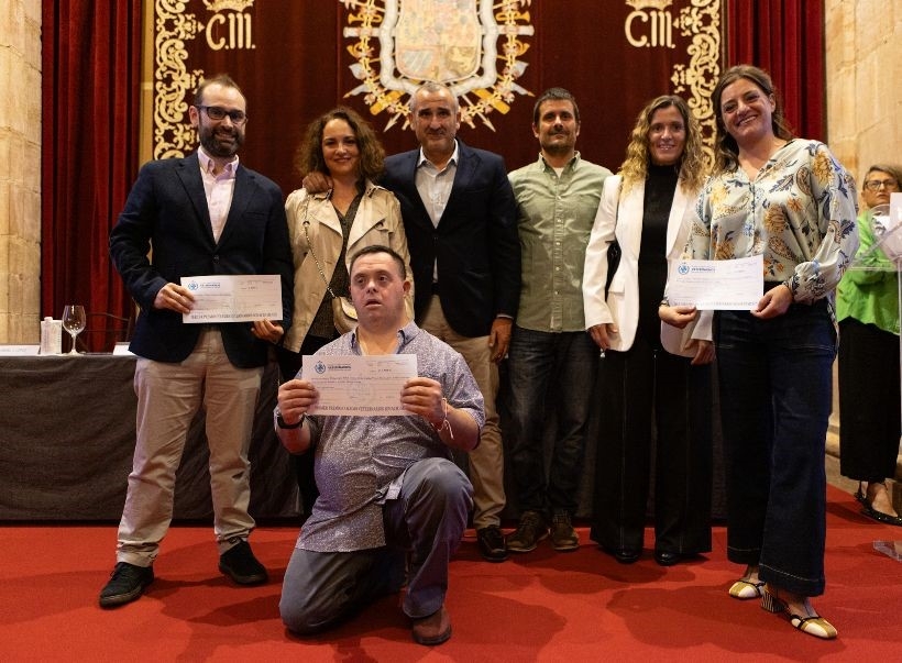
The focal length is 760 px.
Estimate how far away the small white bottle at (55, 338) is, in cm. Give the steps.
Edges: (54, 319), (54, 354)
Actual size ≈ 17.1 cm
Apparent size = 354 − 319 = 35 px
Depth = focal length × actual size / apparent size = 760 × 17.1 / 35 = 371.3 cm
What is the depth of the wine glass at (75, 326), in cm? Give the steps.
Edges: (74, 304), (74, 354)
Actual size ≈ 23.5 cm
Apparent size = 354 − 304 = 50 px
Depth = focal length × actual size / apparent size = 760 × 23.5 / 50 = 357.2 cm
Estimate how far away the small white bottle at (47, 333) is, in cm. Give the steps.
Edges: (46, 316), (47, 354)
Actual size ≈ 18.4 cm
Apparent size = √((47 − 46)² + (354 − 316)²) = 38 px
Depth = focal length × actual size / apparent size = 760 × 18.4 / 38 = 368.0 cm
